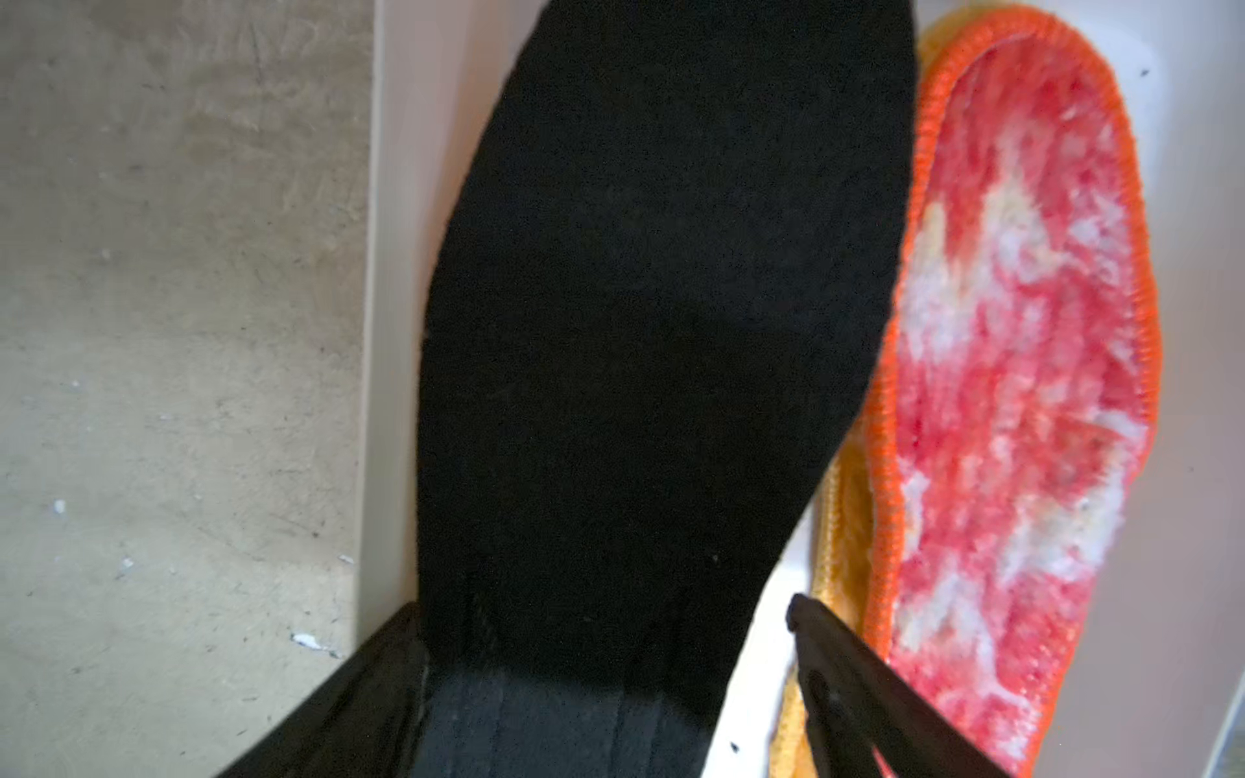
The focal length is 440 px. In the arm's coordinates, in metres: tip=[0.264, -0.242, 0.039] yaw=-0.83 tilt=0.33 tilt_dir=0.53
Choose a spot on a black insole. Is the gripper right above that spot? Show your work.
Black insole: at (659, 303)
Spot straight below the gripper: (618, 628)
Gap right in the picture ≈ 0.007 m
Gap up in the picture ≈ 0.065 m
Picture right, in the arm's axes = (cos(yaw), sin(yaw)) = (cos(-0.83), sin(-0.83)) = (0.675, -0.738)
Picture up, in the arm's axes = (-sin(yaw), cos(yaw)) = (0.738, 0.675)
Move = gap right * picture right + gap up * picture up = 0.007 * (0.675, -0.738) + 0.065 * (0.738, 0.675) = (0.053, 0.039) m
Target = tip + move = (0.264, -0.242) + (0.053, 0.039) = (0.317, -0.203) m
Length of the move = sqrt(0.053^2 + 0.039^2) = 0.066 m
Lined up (within 0.02 m)? 0.066 >= 0.02, so no
